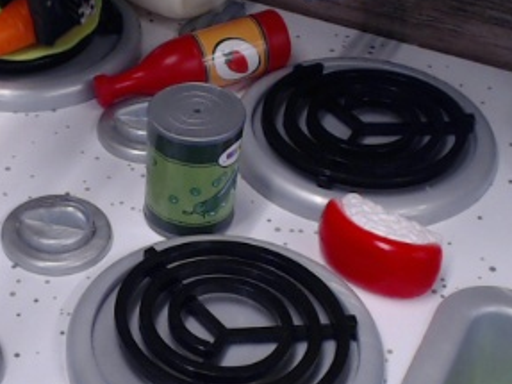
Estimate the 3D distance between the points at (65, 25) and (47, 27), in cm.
2.3
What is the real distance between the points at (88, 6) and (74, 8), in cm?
0.8
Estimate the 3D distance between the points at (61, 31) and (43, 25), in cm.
2.2
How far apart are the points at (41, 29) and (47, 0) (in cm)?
3.0
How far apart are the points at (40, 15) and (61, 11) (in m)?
0.011
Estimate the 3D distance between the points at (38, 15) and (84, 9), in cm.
3.0
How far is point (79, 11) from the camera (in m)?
0.546
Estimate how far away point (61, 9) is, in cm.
56.3
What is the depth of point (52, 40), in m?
0.583
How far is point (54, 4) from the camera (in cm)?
55.5
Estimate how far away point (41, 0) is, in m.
0.548
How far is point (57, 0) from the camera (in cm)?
55.5
